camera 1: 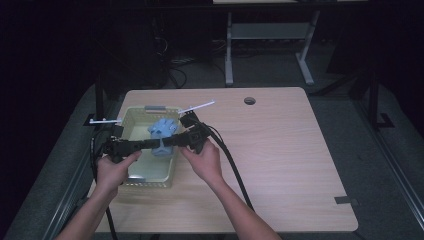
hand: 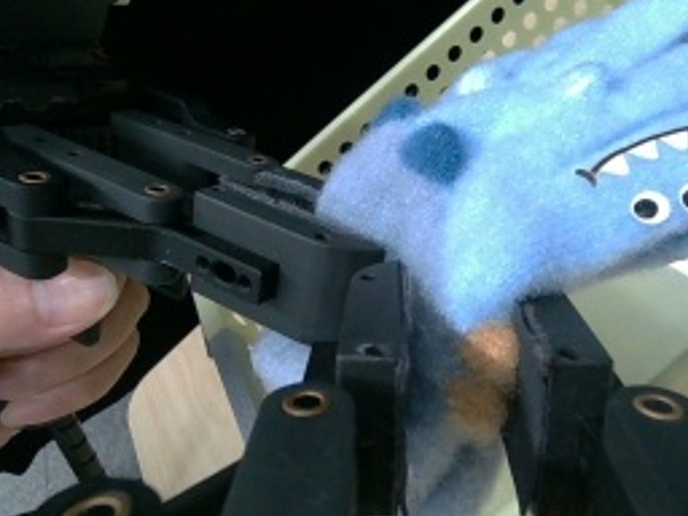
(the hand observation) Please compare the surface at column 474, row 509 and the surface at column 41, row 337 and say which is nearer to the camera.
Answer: The surface at column 474, row 509.
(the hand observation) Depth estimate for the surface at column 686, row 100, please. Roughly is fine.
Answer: 9 centimeters.
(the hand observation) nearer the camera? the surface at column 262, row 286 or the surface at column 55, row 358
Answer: The surface at column 262, row 286.
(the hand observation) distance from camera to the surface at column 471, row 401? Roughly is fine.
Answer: 9 centimeters.
